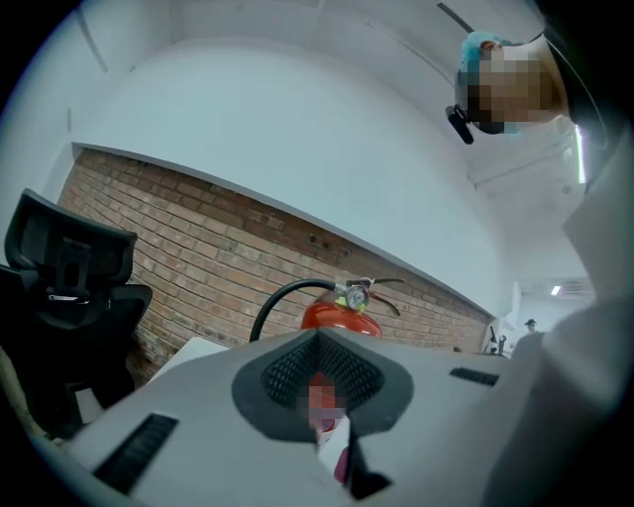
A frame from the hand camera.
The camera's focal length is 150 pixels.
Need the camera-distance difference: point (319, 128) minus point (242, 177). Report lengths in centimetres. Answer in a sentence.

Relative to the camera, point (319, 128) is deeper than point (242, 177) by 11.3 centimetres.

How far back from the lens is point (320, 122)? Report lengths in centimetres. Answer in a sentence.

In camera coordinates, point (320, 122) has a depth of 63.7 centimetres.

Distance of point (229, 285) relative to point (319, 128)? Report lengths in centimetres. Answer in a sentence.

The actual distance between point (319, 128) and point (229, 285) is close to 88.8 centimetres.

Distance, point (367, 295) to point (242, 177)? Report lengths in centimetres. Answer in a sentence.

Point (367, 295) and point (242, 177) are 60.4 centimetres apart.

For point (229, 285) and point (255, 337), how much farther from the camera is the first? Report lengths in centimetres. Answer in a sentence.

The depth gap between point (255, 337) and the farther point (229, 285) is 41.4 centimetres.

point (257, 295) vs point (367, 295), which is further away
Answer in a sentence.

Looking at point (257, 295) and point (367, 295), the one further back is point (257, 295).

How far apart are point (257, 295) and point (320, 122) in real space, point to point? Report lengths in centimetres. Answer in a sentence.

The straight-line distance between point (257, 295) and point (320, 122) is 93.4 centimetres.

